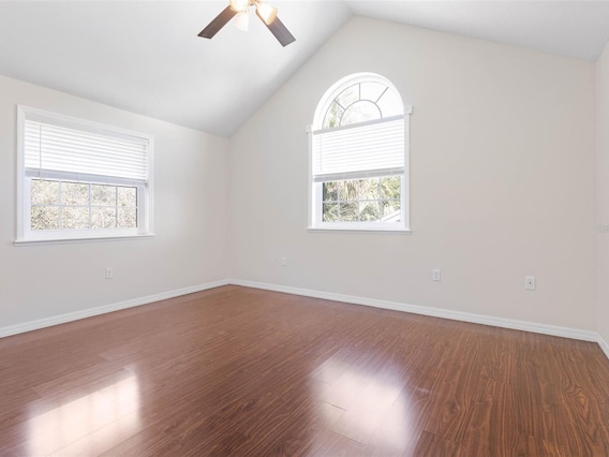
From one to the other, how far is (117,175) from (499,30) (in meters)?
4.09

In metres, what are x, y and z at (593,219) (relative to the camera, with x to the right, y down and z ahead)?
(2.42, -0.08, 2.78)

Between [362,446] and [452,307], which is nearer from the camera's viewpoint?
[362,446]

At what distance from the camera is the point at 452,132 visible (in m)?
3.32

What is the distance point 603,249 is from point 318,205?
2792mm

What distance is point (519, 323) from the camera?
9.96ft

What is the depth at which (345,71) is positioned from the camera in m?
3.97

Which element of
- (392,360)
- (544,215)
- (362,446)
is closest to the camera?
(362,446)

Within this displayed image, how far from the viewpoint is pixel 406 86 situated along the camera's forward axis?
3.57 metres

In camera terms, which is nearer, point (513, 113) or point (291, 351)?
point (291, 351)

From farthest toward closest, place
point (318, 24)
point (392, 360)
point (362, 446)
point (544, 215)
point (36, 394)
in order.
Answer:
point (318, 24)
point (544, 215)
point (392, 360)
point (36, 394)
point (362, 446)

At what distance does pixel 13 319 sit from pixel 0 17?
2460 mm

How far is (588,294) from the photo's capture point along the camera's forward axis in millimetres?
2804

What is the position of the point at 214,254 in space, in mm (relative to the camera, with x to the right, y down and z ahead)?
(-1367, 399, 4794)

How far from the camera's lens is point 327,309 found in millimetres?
3633

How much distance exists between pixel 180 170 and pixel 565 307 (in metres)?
4.45

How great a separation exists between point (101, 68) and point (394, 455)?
3786mm

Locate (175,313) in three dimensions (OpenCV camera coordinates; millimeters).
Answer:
(-1417, 932, 3431)

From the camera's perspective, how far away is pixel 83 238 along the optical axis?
10.7 feet

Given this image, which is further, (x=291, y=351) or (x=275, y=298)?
(x=275, y=298)

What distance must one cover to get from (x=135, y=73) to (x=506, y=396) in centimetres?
409

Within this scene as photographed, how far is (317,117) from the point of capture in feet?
13.9

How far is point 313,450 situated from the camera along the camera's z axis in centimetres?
142
